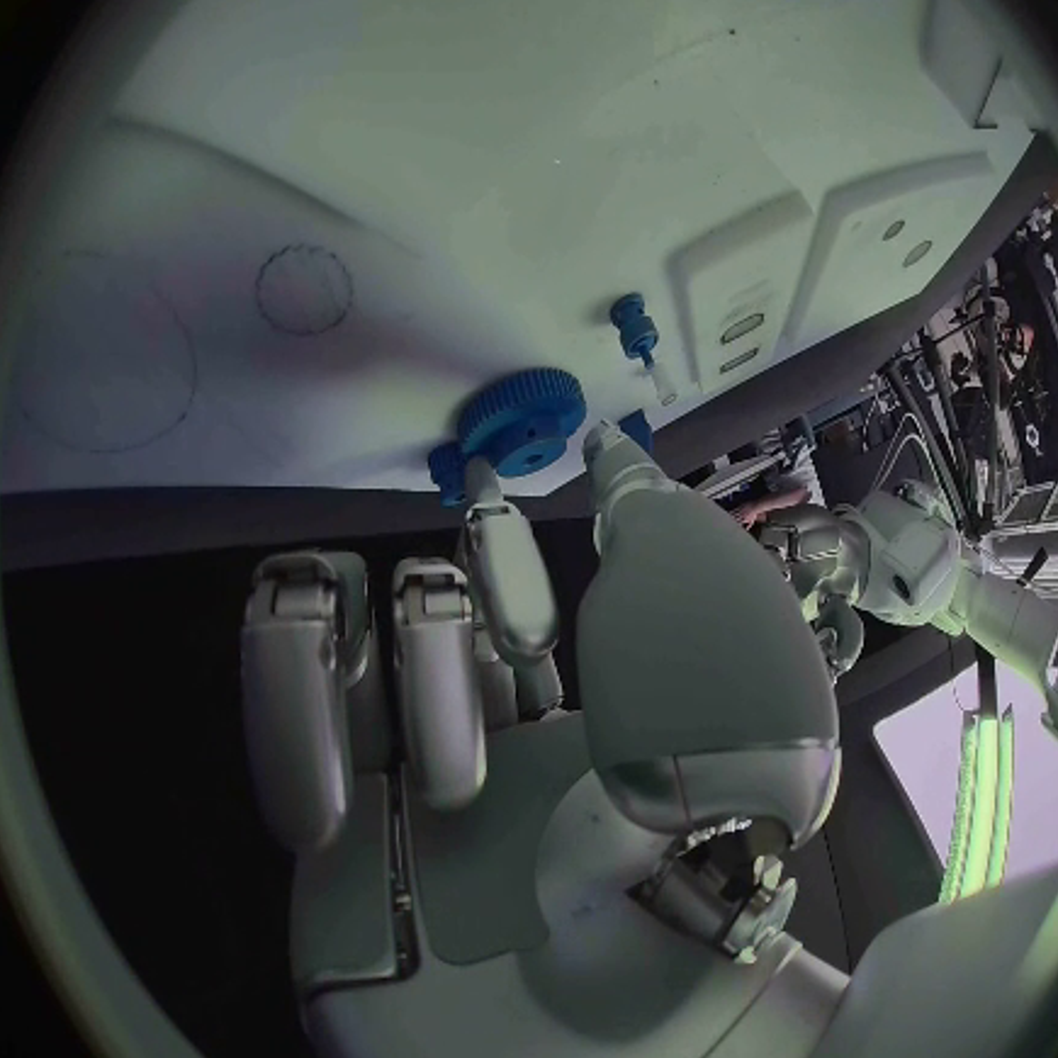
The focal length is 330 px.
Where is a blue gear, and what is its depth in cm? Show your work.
Location: (509, 419)
Edges: (462, 454), (582, 394)
Apparent size = √((582 − 462)² + (454 − 394)²) = 134 px
Physical size ≈ 5.6 cm
Depth = focal length × physical size ÷ apparent size = 330 × 5.6 ÷ 134 = 13.8 cm
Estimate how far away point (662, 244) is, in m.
0.086
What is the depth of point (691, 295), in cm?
10.2
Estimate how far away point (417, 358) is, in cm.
9.3
